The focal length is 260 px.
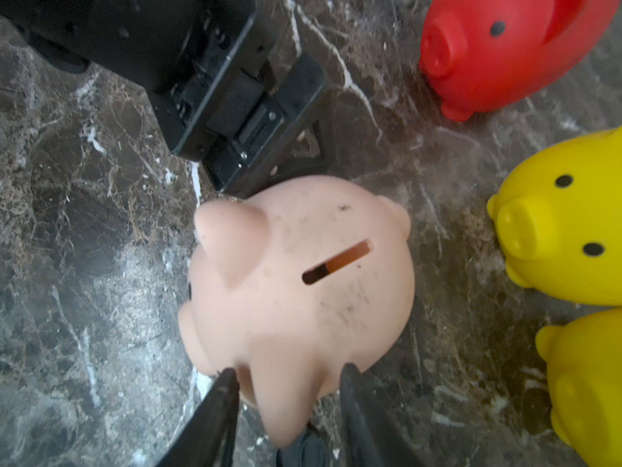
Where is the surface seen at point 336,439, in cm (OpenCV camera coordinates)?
(1.6, 12.8, 17.7)

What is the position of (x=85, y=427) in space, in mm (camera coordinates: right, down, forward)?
(-146, 116, 155)

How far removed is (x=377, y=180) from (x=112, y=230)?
214 mm

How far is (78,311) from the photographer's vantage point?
0.169m

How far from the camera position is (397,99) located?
249mm

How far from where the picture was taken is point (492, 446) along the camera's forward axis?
19.1 centimetres

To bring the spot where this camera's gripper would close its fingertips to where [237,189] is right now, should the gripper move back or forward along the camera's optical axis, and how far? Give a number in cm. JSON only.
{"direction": "forward", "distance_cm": 3.0}

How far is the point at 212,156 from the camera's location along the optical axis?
130mm

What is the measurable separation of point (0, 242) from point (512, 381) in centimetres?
38.6

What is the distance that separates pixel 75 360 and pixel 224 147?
17.1cm

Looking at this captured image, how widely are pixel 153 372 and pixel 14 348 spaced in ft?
0.310

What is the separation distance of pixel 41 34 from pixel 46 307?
0.557 feet

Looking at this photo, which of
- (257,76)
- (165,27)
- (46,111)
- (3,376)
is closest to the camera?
(165,27)

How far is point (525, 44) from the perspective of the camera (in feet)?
0.568

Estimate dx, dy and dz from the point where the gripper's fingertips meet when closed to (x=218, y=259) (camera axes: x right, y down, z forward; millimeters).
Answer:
(-26, -42, -3)

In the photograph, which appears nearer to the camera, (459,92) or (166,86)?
(166,86)

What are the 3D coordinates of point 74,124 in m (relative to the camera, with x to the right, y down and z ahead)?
(-0.197, -0.085, 0.199)

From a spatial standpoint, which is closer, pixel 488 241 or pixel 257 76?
pixel 257 76

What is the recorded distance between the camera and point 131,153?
0.658 ft

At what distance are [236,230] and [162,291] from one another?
0.412 ft

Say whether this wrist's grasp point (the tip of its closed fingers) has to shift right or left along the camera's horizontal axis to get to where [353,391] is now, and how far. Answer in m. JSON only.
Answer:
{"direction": "right", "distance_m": 0.020}

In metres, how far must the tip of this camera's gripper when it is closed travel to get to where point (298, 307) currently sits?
0.025

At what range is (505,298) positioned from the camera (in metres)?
0.218

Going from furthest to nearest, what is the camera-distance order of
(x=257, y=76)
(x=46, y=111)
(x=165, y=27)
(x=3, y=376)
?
(x=46, y=111)
(x=3, y=376)
(x=257, y=76)
(x=165, y=27)

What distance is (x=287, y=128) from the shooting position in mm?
114

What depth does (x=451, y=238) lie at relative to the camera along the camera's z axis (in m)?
0.224
